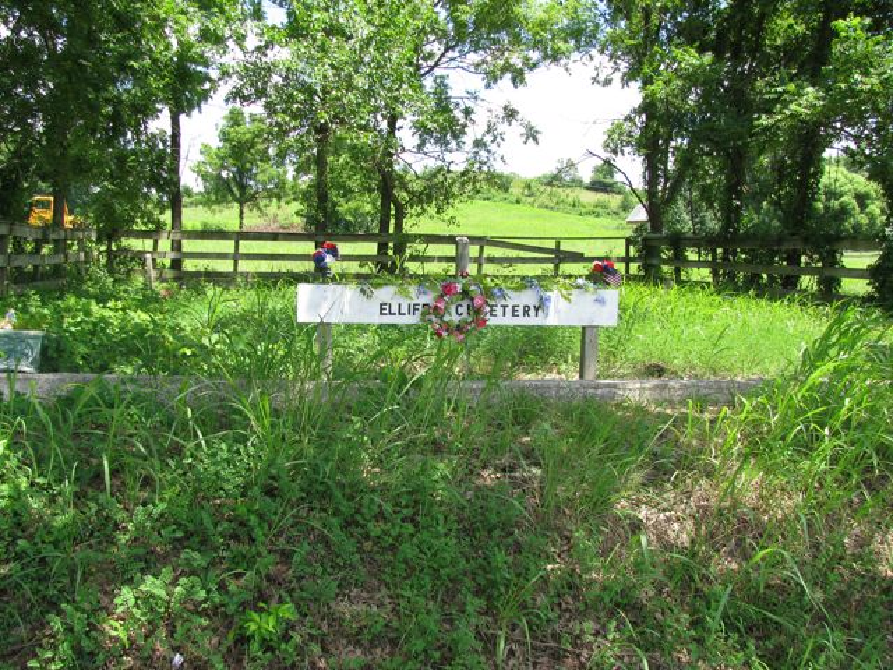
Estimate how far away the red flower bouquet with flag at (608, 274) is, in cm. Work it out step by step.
Edges: (589, 275), (622, 276)
Actual size: about 24.6 cm
Apparent size = sqrt((622 - 589)^2 + (276 - 275)^2) = 33 px
Focal length: about 680 px
Distance = focal length * actual size / apparent size = 680 * 24.6 / 33 = 506.9 cm
